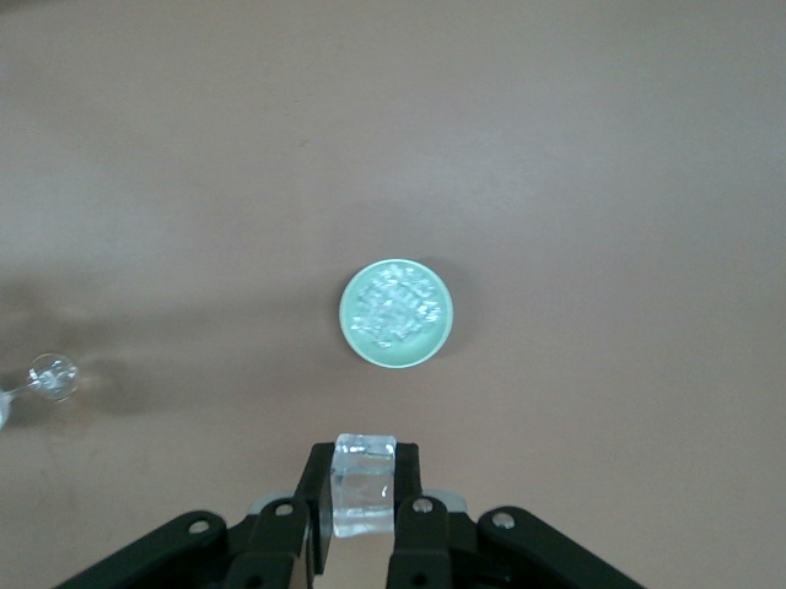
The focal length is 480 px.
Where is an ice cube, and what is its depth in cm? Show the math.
Pixel: (362, 486)
Edge pixels: (361, 533), (364, 434)
Span in pixels = √((364 − 361)² + (533 − 434)²) = 99 px
Physical span ≈ 3.0 cm
Distance from the camera = focal length × physical span / span in pixels = 480 × 3.0 / 99 = 14.5 cm
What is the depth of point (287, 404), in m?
0.654
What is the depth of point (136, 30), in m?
0.592
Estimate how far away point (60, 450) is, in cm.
67.4
